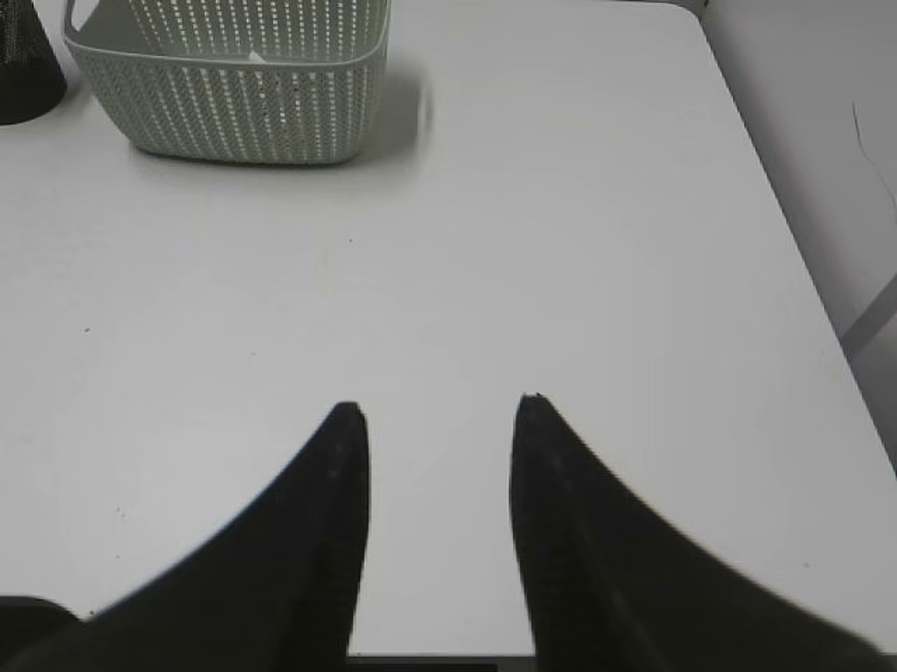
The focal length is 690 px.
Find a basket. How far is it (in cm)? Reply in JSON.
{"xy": [213, 80], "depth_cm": 42.8}
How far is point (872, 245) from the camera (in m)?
0.462
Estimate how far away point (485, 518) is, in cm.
34.4
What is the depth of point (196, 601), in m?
0.064
